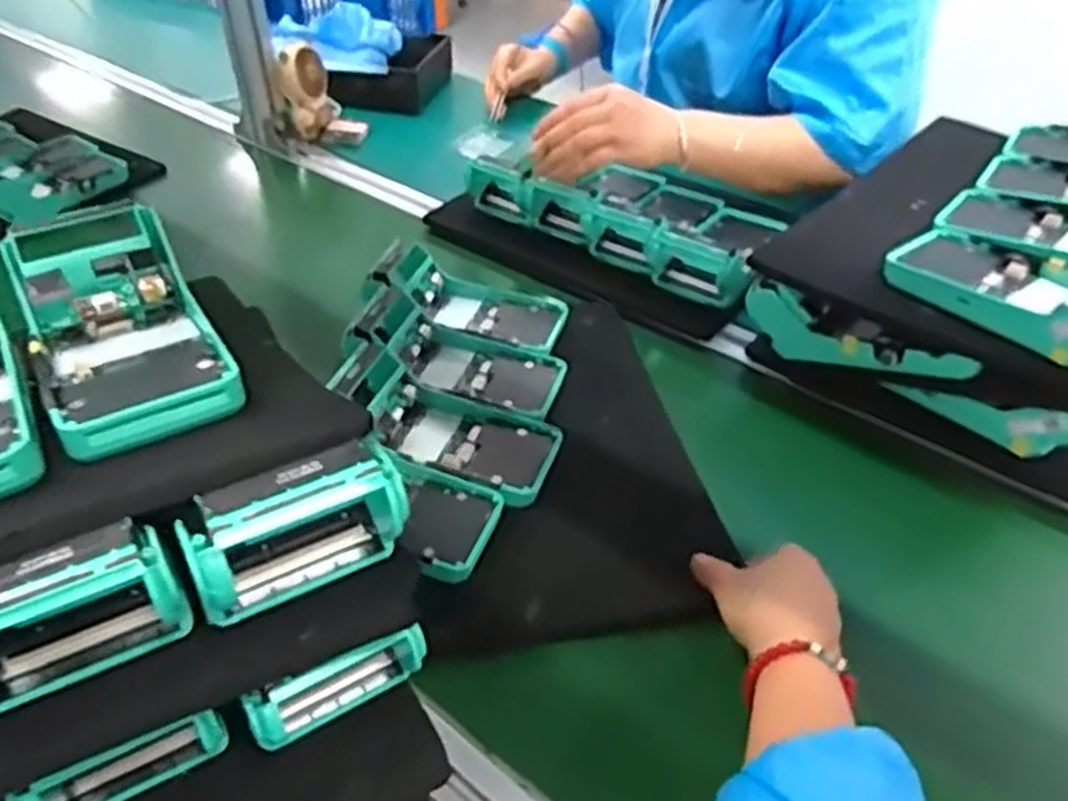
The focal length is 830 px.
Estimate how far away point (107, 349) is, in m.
0.36
